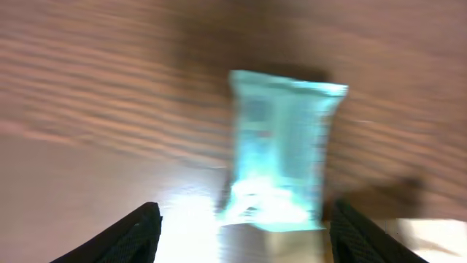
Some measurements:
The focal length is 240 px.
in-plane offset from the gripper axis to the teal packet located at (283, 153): 4 centimeters to the right, 2 centimeters down
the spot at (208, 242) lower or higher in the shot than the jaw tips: lower
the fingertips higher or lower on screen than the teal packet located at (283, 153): lower
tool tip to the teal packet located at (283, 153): 10 centimeters
